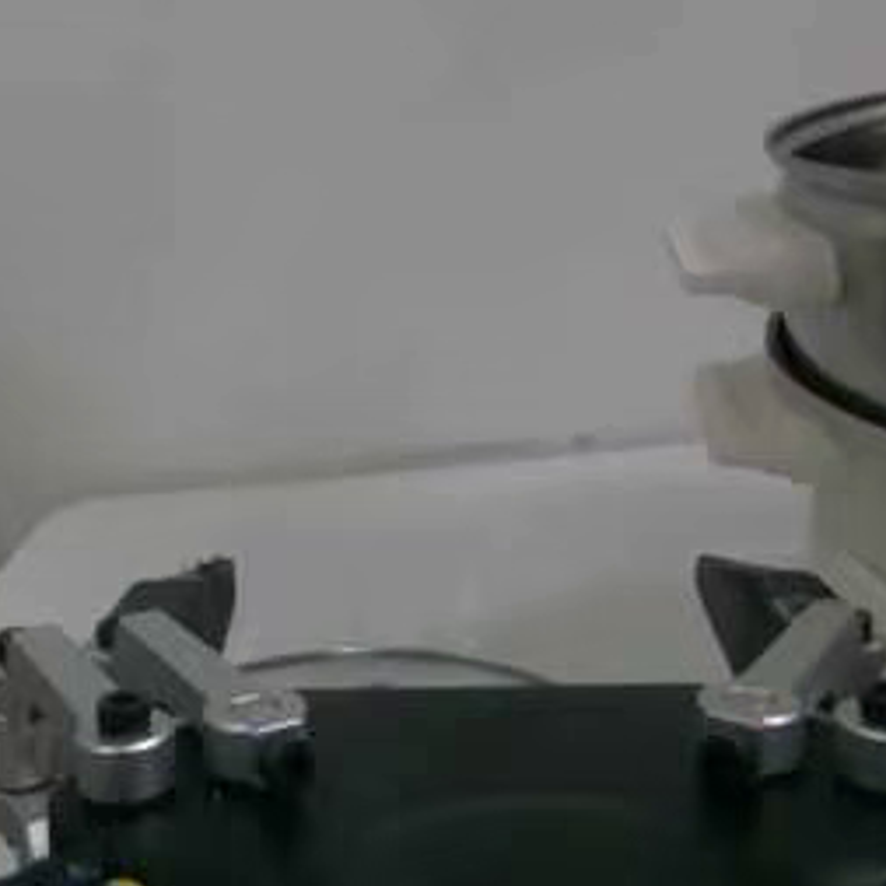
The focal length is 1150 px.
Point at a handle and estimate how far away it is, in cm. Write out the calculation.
Location: (754, 253)
Edges: (680, 272), (828, 242)
Apparent span = √((828 - 680)² + (272 - 242)²) = 151 px
Actual span ≈ 4.4 cm
Depth = focal length · actual span / apparent span = 1150 · 4.4 / 151 = 33.5 cm
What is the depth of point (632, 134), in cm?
66.8
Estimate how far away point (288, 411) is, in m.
0.73
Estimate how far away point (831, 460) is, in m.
0.35
